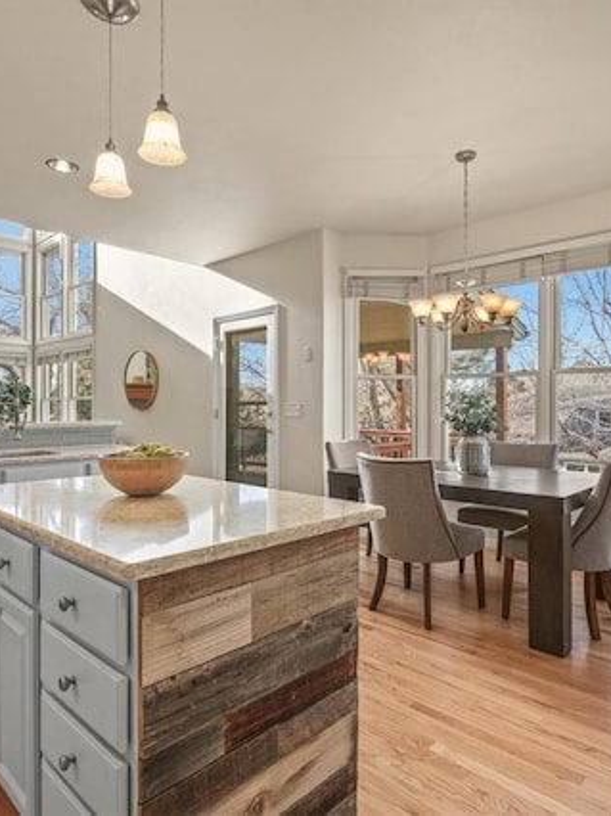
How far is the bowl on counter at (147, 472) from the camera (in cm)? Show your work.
Endpoints: (99, 470), (186, 467)
True span ~ 27.3 cm
Apparent span = sqrt((186 - 99)**2 + (470 - 467)**2) = 87 px
Focal length ~ 550 px
Distance from the camera = focal length * true span / apparent span = 550 * 27.3 / 87 = 172.6 cm
